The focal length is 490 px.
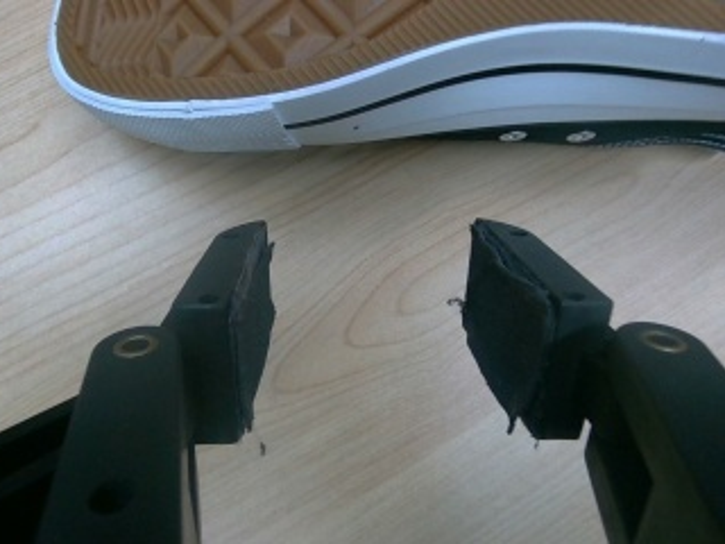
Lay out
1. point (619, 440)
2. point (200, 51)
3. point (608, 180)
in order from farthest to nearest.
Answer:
1. point (608, 180)
2. point (200, 51)
3. point (619, 440)

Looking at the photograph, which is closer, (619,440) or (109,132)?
(619,440)

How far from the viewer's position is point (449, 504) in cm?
17.1

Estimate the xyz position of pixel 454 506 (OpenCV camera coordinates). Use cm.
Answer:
(3.2, 8.1, 17.1)

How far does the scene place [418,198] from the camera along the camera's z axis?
0.186 metres

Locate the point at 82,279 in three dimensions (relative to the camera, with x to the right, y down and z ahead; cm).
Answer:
(-10.0, 0.3, 17.0)

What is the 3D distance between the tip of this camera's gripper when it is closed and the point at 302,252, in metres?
0.074

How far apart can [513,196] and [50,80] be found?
18.1 cm

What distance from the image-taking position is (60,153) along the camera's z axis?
6.91 inches

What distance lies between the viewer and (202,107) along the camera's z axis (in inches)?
5.59

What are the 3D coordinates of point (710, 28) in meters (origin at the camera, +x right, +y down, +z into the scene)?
(0.084, -0.059, 0.123)

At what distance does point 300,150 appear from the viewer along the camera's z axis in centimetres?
18.4

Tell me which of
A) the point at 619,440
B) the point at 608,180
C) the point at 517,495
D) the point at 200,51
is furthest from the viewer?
the point at 608,180

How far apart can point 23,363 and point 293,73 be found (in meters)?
0.134

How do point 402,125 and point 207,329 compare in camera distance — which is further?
point 402,125

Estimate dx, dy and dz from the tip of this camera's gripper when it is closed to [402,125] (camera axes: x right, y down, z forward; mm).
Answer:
(13, -40, 43)

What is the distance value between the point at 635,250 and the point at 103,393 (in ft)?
0.620

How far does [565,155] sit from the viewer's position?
0.194m

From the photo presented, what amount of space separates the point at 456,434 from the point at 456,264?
0.061 meters

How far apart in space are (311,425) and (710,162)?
0.184 meters

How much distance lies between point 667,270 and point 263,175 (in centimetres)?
15.6

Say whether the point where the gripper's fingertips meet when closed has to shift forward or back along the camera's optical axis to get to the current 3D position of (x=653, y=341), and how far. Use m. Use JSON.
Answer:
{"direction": "back", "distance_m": 0.031}

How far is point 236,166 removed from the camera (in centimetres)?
18.1

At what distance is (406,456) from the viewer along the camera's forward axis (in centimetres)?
17.2

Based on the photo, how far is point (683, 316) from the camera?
0.189 metres

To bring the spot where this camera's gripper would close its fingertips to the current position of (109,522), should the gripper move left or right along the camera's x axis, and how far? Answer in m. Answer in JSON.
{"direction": "left", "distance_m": 0.024}

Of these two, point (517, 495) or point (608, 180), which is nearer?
point (517, 495)
